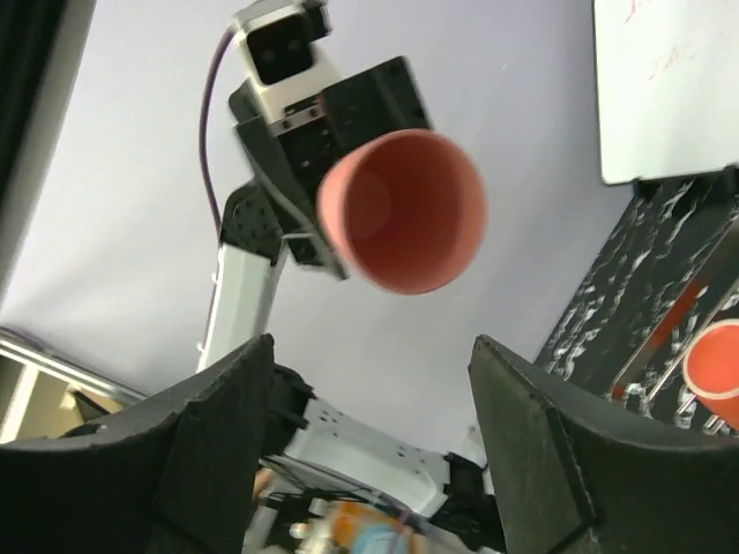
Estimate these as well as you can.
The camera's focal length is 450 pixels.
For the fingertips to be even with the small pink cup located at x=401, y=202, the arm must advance 13.2 cm.
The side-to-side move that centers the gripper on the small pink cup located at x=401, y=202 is 1.9 cm right.
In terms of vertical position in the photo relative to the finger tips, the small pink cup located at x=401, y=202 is further up.
